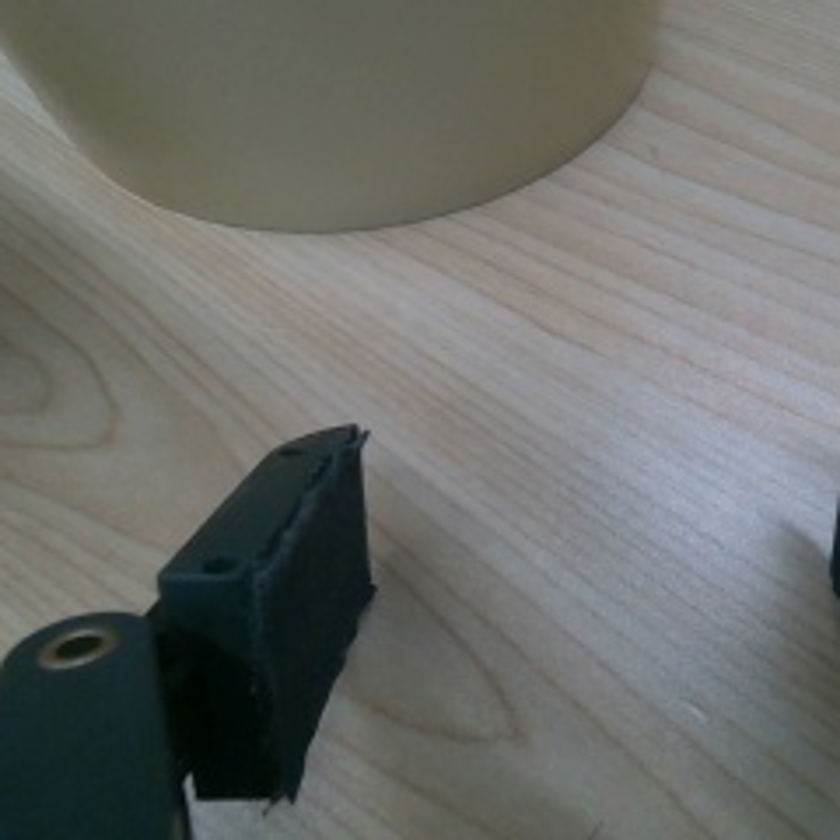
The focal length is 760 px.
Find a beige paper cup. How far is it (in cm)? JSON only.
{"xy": [288, 113], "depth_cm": 11.5}
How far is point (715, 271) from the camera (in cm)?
13.4
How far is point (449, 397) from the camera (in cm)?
12.1
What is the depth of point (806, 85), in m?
0.16
